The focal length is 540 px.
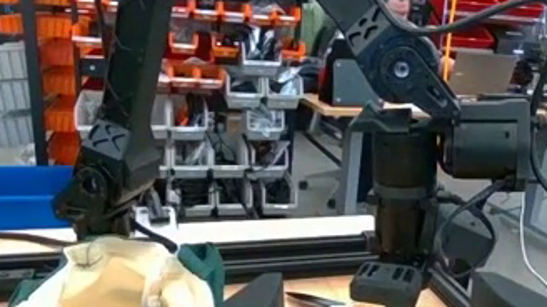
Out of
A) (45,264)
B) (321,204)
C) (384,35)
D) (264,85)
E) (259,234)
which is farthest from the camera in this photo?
(321,204)

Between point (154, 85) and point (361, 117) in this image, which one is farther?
point (154, 85)

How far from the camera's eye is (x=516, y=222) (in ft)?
9.876

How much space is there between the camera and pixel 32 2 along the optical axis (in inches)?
94.81

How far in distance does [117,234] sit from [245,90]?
164.3cm

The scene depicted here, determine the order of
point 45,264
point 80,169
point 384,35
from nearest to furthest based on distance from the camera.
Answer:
1. point 384,35
2. point 80,169
3. point 45,264

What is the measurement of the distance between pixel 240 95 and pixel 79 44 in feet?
2.305

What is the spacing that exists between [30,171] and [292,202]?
3.543 feet

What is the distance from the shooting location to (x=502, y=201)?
10.911ft

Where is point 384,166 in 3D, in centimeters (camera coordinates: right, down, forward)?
(9.8, 1.1, 46.5)

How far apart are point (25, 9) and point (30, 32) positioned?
94mm

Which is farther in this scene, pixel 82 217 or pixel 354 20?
pixel 82 217

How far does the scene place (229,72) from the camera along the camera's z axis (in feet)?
7.079

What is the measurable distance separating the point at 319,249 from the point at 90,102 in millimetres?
1822

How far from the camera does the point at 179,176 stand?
223.5 centimetres

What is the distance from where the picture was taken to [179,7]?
214.6cm

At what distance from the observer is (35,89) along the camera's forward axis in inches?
98.09

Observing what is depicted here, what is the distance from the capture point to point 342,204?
268.3cm

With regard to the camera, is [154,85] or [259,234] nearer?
[154,85]

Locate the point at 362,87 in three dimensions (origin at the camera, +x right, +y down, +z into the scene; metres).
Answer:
(0.368, -0.265, 2.201)

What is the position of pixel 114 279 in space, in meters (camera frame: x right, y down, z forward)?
(-0.104, 0.084, 0.361)

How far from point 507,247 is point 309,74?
1.434m

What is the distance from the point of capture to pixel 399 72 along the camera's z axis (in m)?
0.436
